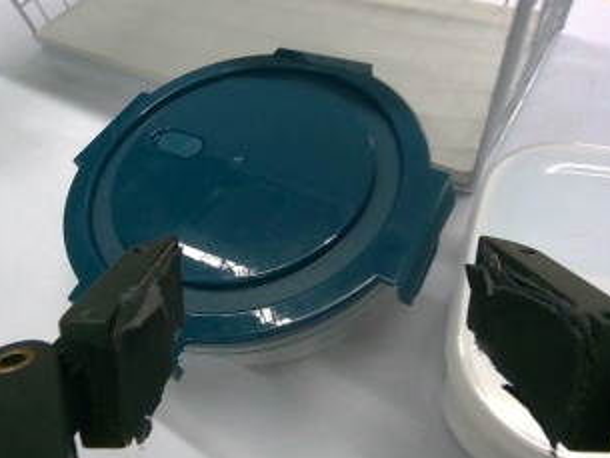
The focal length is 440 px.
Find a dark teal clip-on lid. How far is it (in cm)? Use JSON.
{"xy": [263, 161], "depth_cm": 17.7}
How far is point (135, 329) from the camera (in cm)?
7.1
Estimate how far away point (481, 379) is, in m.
0.129
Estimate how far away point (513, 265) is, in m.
0.087
